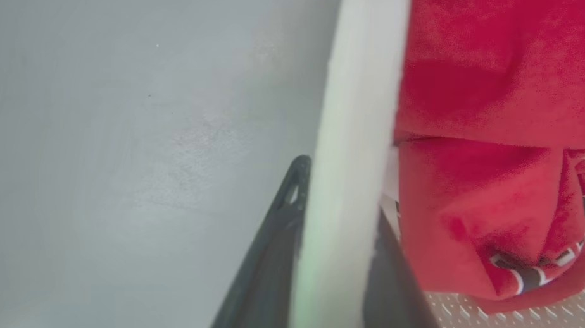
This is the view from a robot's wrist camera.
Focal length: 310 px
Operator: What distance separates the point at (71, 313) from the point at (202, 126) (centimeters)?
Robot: 21
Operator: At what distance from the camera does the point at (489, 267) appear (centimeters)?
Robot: 14
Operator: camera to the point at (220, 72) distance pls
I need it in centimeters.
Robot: 20
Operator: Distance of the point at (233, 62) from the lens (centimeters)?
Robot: 19
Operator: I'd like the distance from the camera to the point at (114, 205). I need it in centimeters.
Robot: 24
